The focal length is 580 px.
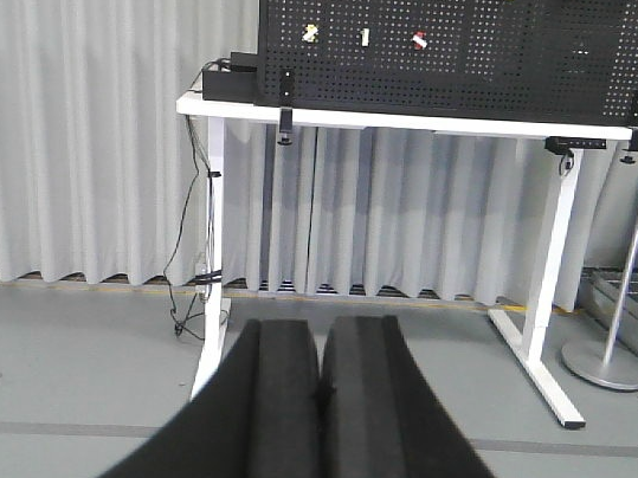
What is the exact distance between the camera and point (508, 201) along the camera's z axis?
2187 millimetres

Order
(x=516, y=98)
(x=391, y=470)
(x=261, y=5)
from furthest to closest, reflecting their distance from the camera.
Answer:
(x=516, y=98) > (x=261, y=5) > (x=391, y=470)

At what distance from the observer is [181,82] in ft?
6.636

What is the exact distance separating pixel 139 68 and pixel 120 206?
0.517m

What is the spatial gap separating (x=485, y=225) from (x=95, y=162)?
146.8cm

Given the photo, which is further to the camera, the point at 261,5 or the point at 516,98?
the point at 516,98

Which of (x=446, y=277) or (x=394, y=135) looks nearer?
(x=394, y=135)

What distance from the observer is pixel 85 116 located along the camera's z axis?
6.616ft

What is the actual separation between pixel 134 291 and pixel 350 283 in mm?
837

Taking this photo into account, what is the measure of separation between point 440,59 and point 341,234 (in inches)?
37.77

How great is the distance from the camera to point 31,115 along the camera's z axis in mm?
2012

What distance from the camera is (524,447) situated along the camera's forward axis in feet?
5.208

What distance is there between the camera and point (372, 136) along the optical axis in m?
2.079

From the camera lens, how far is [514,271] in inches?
91.94

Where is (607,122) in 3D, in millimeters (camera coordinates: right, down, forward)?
(714, -289, 1438)

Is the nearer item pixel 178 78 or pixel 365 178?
pixel 178 78

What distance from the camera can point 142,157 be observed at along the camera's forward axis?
6.920 ft

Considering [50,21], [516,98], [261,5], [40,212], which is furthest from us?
[40,212]

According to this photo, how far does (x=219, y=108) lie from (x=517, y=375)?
1276mm

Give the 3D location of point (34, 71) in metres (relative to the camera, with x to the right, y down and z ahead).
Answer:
(-0.958, -0.566, 1.957)

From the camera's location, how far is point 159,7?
6.355ft

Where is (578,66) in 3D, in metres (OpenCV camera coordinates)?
(0.620, -0.413, 1.384)

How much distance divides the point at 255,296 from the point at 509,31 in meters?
1.365
